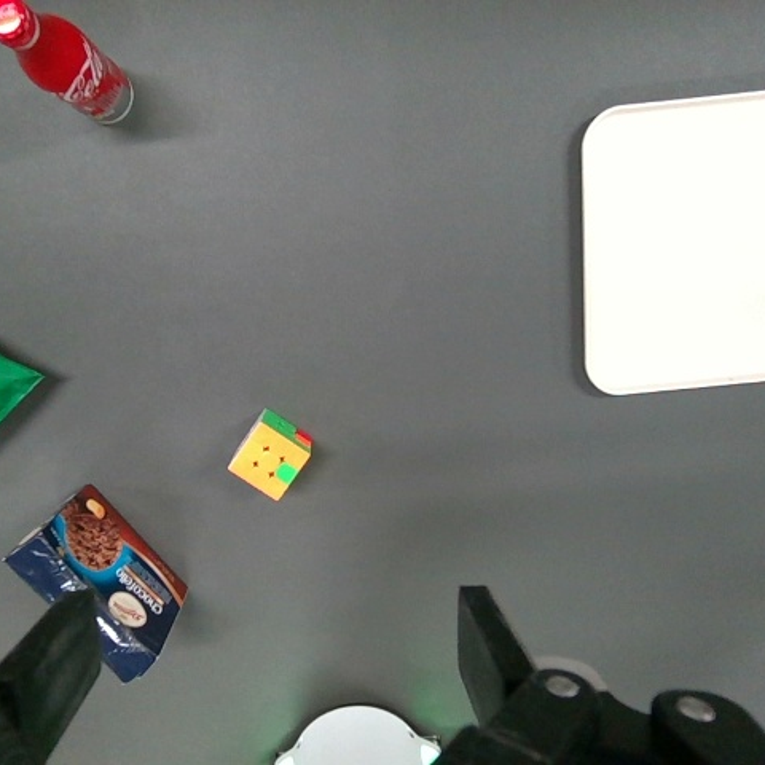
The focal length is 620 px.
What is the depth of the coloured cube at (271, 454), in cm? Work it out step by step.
Physical size ≈ 5.8 cm
Edge pixels: (251, 485), (291, 426)
Size in the image = √((291 − 251)² + (485 − 426)²) = 71 px
Distance = focal length × physical size / size in the image = 620 × 5.8 / 71 = 50.6 cm
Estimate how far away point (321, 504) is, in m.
0.532
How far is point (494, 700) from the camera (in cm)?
11.4
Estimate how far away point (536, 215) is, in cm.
46.1
